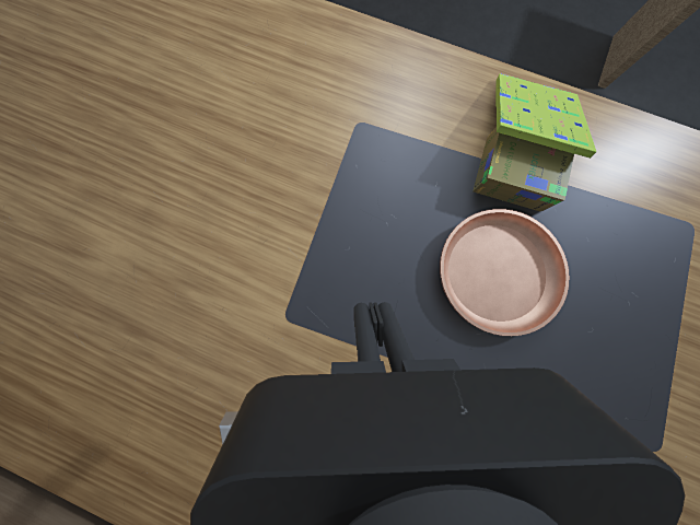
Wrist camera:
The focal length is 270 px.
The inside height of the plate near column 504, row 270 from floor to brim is 2 cm.
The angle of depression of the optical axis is 81 deg.
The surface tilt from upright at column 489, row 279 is 90 deg.
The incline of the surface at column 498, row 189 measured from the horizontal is 90 deg.
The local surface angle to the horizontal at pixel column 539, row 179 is 0 deg.
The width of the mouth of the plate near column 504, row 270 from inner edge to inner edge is 16 cm.
